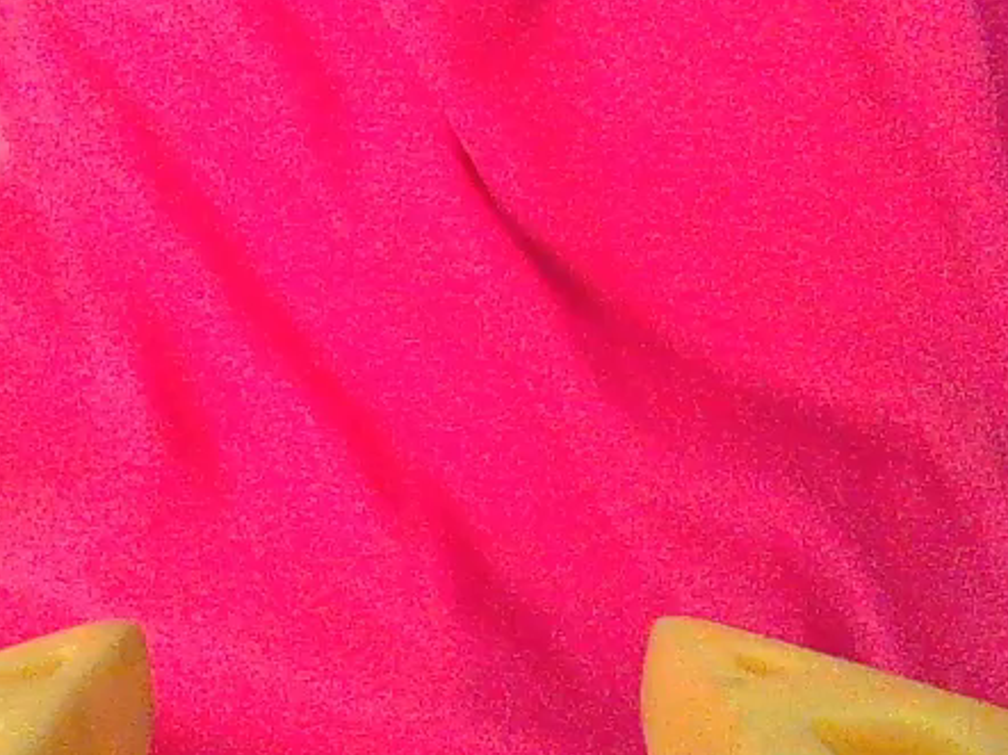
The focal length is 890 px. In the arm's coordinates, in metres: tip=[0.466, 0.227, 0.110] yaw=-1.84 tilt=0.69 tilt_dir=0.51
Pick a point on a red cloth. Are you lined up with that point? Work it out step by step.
Red cloth: pixel (516, 224)
Going straight down, the gripper lands at: (627, 517)
Offset right in the image ≈ -0.024 m
Offset up in the image ≈ 0.059 m
Image right, in the arm's axes = (cos(yaw), sin(yaw)) = (cos(-1.84), sin(-1.84)) = (-0.266, -0.964)
Image up, in the arm's axes = (-sin(yaw), cos(yaw)) = (0.964, -0.266)
Move = offset right × image right + offset up × image up = -0.024 × (-0.266, -0.964) + 0.059 × (0.964, -0.266) = (0.063, 0.007) m
Goal = tip + move = (0.466, 0.227) + (0.063, 0.007) = (0.529, 0.234) m
Distance to move = √(0.063² + 0.007²) = 0.063 m
Lined up (within 0.02 m)? 0.063 ≥ 0.02, so no
